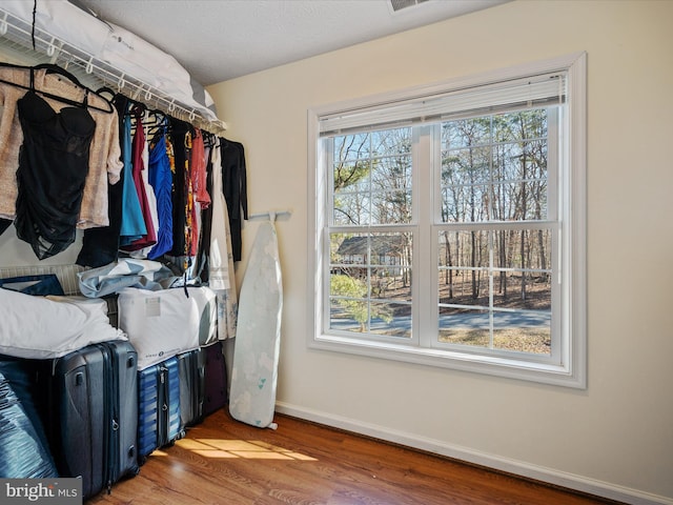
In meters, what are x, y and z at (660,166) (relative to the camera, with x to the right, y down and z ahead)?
(1.52, -0.40, 1.54)

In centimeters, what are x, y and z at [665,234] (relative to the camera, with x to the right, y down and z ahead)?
(153, -9, 154)

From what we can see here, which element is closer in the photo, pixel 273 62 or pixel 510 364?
pixel 510 364

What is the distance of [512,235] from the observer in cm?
194

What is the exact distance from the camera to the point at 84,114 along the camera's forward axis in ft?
5.29

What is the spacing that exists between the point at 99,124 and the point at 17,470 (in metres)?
1.55

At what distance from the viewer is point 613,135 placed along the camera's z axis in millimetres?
1628

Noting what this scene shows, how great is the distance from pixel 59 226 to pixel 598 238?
103 inches

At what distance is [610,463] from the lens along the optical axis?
163cm

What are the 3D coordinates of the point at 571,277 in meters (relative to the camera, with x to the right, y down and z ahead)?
(1.21, 0.13, 1.71)

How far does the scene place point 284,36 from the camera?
2109mm

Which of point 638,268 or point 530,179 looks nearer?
point 638,268

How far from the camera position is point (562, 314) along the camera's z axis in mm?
1810

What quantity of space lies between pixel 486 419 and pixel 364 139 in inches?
75.8

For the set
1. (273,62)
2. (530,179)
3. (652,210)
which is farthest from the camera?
(273,62)

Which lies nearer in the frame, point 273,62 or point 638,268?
point 638,268

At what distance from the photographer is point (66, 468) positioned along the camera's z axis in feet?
4.85

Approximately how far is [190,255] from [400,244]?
1391 millimetres

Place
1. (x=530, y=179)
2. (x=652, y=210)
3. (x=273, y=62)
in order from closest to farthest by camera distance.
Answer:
(x=652, y=210) < (x=530, y=179) < (x=273, y=62)

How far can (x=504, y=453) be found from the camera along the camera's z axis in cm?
183

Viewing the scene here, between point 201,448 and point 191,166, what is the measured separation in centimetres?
178

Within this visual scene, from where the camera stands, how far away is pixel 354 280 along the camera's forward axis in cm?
238

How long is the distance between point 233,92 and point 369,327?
2133 mm
